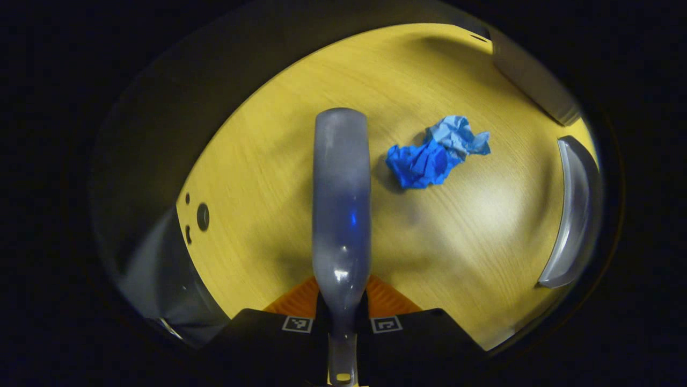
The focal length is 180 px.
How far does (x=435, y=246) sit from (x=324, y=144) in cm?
12.4

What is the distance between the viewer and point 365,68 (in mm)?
161

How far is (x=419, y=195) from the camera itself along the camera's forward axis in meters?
0.129

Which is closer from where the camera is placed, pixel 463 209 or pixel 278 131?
pixel 463 209

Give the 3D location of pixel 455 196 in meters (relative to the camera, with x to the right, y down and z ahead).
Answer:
(0.093, 0.000, 0.120)

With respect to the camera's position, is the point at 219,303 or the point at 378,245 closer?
the point at 378,245

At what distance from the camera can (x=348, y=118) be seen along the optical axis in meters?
0.109

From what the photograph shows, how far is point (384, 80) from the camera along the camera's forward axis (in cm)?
15.1

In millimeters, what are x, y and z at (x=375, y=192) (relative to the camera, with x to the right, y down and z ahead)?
(27, -4, 140)

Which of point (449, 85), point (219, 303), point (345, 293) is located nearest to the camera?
point (345, 293)

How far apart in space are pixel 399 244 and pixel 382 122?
0.125 m

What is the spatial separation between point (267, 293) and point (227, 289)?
98 millimetres

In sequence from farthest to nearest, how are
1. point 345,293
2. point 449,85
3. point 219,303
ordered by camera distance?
1. point 219,303
2. point 449,85
3. point 345,293

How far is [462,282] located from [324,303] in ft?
0.401

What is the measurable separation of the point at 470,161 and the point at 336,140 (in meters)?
0.116

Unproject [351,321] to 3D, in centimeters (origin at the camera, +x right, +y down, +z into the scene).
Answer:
(0.6, 9.5, 8.7)

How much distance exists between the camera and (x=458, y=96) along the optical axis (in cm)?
12.3

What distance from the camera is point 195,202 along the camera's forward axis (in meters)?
0.231

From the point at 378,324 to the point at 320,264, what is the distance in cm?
5.4

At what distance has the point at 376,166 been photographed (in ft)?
0.466

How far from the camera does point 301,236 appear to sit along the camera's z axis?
6.09 inches

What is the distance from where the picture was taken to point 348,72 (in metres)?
0.167

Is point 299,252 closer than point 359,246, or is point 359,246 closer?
point 359,246
